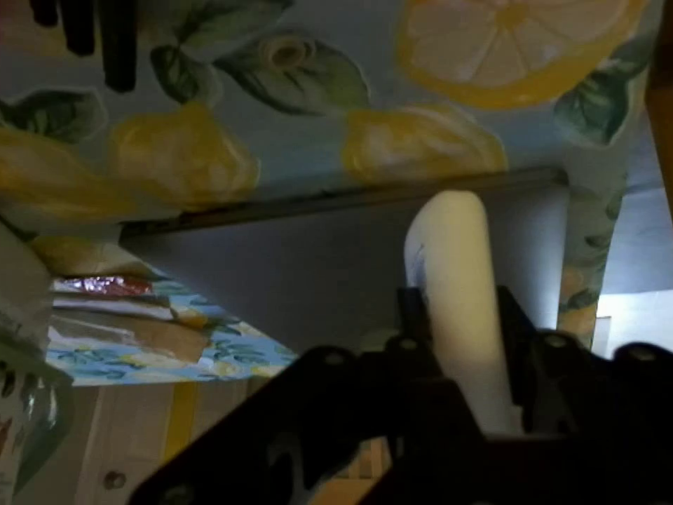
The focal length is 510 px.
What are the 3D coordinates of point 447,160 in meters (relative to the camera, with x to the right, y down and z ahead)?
(0.051, -0.042, 0.235)

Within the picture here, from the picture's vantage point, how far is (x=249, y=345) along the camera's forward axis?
0.555m

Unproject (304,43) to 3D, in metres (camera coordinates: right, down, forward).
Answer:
(-0.011, -0.072, 0.178)

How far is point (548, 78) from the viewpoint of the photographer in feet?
0.610

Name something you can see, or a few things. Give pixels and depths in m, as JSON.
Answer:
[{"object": "bottle", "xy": [454, 266], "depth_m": 0.153}]

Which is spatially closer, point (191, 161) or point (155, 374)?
point (191, 161)

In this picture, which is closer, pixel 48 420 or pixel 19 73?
pixel 19 73

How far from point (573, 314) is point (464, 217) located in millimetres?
304

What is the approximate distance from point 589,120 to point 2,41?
0.729ft

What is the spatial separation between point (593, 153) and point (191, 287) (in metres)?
0.273

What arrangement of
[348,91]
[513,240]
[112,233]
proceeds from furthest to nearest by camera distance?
[112,233] > [513,240] > [348,91]

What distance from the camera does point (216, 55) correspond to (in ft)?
0.611

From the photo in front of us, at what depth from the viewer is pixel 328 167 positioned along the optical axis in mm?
245

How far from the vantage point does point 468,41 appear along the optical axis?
0.173 metres

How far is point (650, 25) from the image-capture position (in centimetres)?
16.3

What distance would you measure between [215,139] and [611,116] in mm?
167

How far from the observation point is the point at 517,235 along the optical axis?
0.274 meters

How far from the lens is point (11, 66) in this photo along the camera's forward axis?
200 millimetres
